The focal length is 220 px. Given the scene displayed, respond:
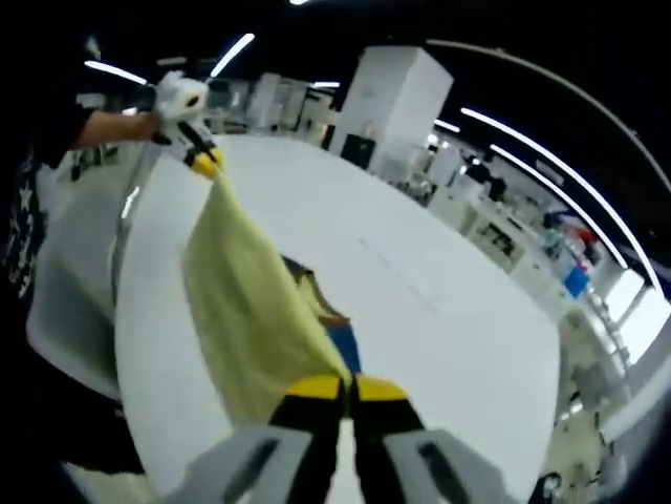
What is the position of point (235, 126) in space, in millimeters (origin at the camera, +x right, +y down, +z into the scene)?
(-2616, -3493, 3973)

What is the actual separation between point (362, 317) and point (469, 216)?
2455 millimetres

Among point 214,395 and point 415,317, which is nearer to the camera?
point 214,395

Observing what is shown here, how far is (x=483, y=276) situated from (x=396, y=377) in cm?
58.4

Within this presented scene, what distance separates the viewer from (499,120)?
2.907 metres

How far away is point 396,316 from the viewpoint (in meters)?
0.401

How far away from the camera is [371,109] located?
2296 mm

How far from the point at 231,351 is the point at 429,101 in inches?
137.84

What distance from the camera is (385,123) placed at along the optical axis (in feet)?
7.425

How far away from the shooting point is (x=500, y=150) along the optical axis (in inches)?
169.08

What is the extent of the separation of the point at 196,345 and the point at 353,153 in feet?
8.905

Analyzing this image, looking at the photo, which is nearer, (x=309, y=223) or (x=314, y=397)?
(x=314, y=397)

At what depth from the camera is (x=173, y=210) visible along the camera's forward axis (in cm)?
43.0

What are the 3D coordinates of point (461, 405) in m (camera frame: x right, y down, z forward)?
(0.196, 0.223, 0.280)

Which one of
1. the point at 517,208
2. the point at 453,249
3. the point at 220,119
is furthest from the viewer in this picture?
the point at 517,208

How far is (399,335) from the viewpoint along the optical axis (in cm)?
36.7

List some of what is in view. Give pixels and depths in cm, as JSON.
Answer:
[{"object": "template", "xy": [341, 342], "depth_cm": 31.6}]

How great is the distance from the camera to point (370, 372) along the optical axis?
29.6 centimetres
